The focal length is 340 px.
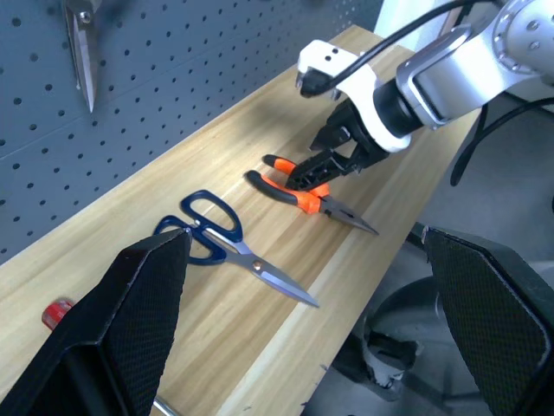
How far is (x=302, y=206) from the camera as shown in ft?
1.224

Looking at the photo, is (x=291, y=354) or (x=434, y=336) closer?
(x=291, y=354)

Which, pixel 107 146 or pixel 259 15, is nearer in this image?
pixel 107 146

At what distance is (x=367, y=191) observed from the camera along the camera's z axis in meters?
0.397

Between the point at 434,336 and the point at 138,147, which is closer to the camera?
the point at 138,147

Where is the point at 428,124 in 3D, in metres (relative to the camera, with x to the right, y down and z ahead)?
(0.116, -0.065, 0.255)

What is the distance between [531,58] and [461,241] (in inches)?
7.32

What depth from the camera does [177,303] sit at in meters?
0.093

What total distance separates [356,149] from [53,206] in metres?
0.291

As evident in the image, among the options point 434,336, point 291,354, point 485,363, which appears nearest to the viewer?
point 485,363

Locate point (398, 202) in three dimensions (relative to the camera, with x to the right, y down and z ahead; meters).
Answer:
(0.142, -0.009, 0.392)

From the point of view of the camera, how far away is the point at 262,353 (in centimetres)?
28.1

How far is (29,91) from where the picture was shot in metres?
0.249

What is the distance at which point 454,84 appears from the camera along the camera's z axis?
227mm

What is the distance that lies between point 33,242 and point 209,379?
215 millimetres

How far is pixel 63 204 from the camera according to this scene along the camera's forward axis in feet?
1.086

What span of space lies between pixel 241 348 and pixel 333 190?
0.201m

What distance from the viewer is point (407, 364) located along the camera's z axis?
0.564 metres

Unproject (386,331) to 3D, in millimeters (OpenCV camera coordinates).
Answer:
(181, 199, 553)

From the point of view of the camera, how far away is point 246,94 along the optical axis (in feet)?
1.587

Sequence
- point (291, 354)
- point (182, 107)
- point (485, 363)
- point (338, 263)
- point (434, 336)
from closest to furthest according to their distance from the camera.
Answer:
1. point (485, 363)
2. point (291, 354)
3. point (338, 263)
4. point (182, 107)
5. point (434, 336)

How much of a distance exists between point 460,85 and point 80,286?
1.124 feet

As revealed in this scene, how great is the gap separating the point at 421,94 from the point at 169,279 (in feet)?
0.755
